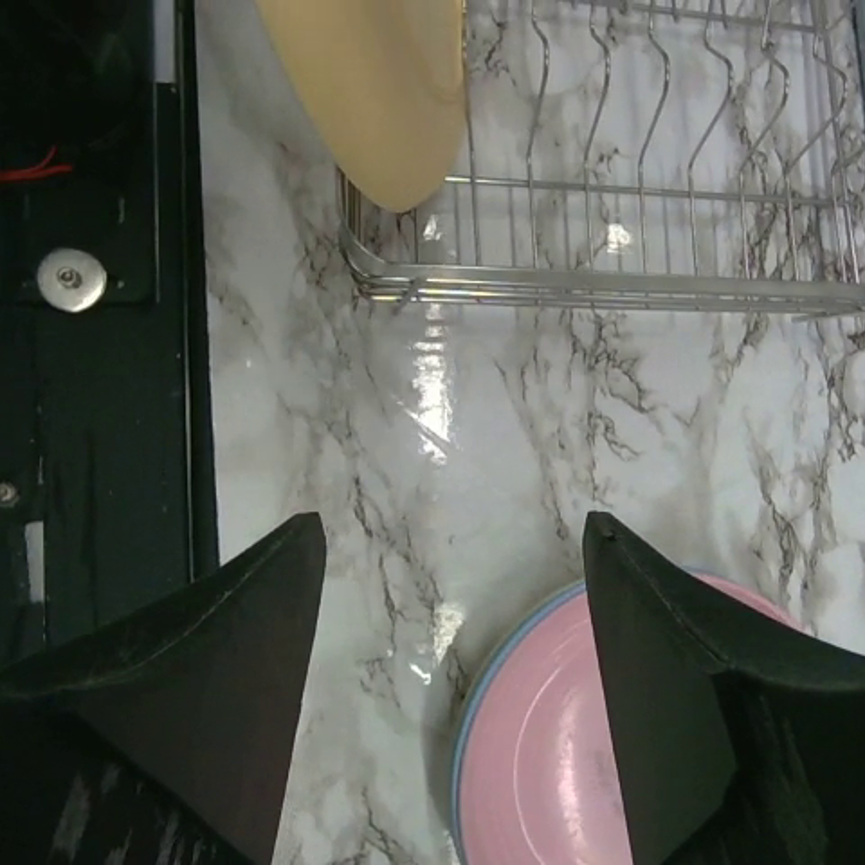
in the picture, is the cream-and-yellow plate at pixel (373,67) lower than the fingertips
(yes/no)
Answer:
no
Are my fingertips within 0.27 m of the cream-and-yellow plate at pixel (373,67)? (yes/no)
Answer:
yes
